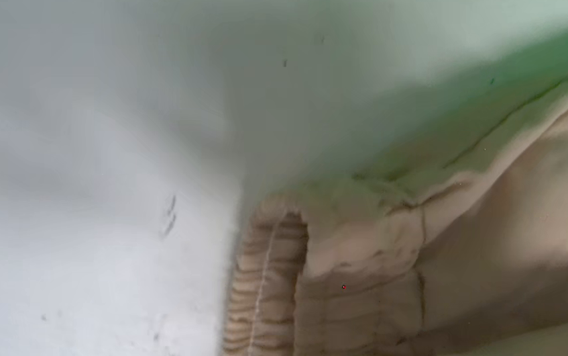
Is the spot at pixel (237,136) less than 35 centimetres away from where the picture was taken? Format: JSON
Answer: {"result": true}
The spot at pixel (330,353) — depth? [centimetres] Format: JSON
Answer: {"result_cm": 14.5}
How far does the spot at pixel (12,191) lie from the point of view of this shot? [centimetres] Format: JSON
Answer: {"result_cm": 14.6}
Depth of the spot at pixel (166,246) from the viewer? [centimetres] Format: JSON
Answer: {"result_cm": 15.1}
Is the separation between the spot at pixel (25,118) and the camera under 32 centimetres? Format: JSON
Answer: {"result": true}
